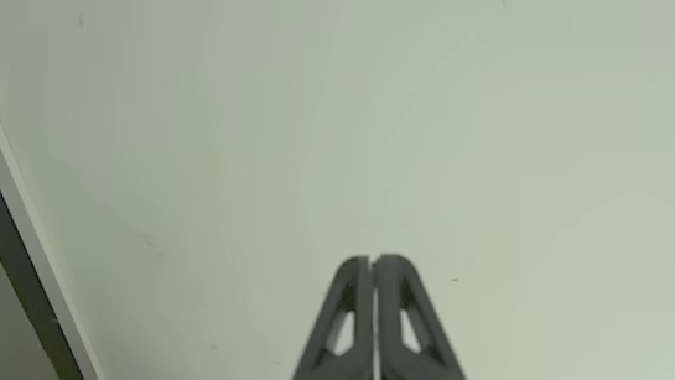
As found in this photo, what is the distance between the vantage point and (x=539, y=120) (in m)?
0.653

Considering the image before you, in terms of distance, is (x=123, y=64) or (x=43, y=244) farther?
(x=43, y=244)

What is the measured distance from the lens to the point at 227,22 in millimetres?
616

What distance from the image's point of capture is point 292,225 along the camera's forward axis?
755 mm

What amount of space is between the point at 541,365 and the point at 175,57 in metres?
0.657

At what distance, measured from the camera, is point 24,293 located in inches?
33.54

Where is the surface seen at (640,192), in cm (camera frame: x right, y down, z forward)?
(35.7, 0.3, 69.4)

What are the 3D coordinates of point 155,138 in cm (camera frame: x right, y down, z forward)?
(-20.5, -5.9, 69.7)

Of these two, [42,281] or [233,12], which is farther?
[42,281]

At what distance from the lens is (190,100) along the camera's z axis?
668 mm

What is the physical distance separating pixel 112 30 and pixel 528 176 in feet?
1.562

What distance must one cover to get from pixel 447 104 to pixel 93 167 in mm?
420

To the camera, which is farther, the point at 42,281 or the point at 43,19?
the point at 42,281

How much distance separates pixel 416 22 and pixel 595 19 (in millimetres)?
174

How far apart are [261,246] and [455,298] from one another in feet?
0.877

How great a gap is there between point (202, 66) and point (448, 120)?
0.268m

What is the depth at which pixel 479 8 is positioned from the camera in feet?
1.941

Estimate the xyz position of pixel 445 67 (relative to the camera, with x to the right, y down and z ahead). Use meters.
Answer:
(0.112, -0.126, 0.627)

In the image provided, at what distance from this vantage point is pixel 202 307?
0.847m

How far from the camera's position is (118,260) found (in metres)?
0.809

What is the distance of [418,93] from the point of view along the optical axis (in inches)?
25.37
